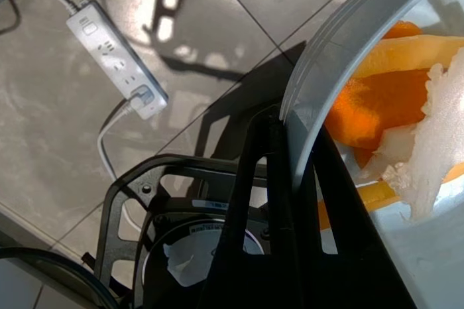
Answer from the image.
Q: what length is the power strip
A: 20.9 centimeters.
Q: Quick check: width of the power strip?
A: 6.1 centimeters.
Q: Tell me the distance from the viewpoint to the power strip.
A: 70.8 centimeters.
